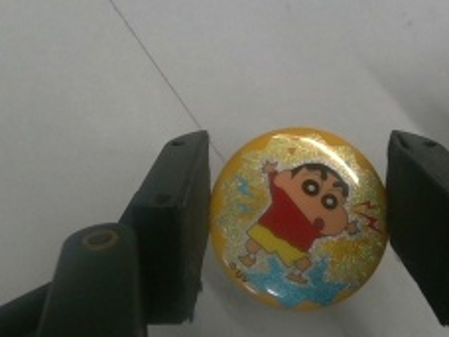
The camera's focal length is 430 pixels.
Operator: Find the true width of the round badge at (298, 225). Tell me briefly.
Robot: The round badge at (298, 225): about 3.4 cm.
